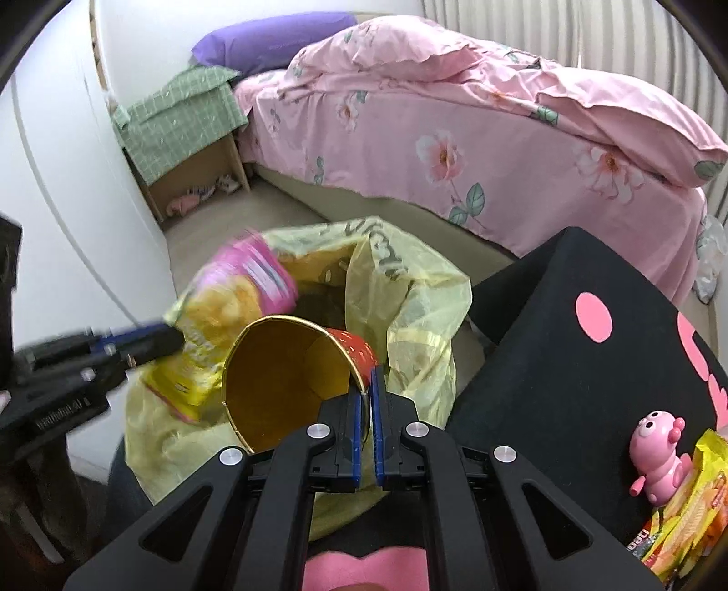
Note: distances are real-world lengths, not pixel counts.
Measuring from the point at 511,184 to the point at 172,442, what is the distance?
0.531 m

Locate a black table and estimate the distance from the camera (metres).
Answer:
(568, 364), 0.135 metres

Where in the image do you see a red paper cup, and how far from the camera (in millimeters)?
(291,377), 152 millimeters

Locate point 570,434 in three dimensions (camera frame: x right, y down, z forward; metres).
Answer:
(0.111, 0.070, 0.110)

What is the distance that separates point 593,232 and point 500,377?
0.351 metres

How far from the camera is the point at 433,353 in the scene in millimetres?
158

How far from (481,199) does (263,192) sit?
4.265 ft

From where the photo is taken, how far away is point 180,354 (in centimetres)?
14.6

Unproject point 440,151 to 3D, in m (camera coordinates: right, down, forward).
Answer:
(0.145, -0.292, 0.467)

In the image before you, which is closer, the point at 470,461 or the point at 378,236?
the point at 470,461

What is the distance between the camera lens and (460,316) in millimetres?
178

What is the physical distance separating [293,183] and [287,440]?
1225 mm

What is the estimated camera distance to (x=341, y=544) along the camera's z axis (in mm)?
91

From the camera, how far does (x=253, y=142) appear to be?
1.200 m

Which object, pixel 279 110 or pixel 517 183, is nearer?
pixel 517 183

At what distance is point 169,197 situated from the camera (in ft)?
4.501

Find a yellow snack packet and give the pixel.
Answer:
[696, 496]

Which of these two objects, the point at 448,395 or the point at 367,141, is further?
the point at 367,141

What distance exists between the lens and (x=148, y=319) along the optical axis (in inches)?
22.20

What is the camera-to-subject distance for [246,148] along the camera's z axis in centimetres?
128.3
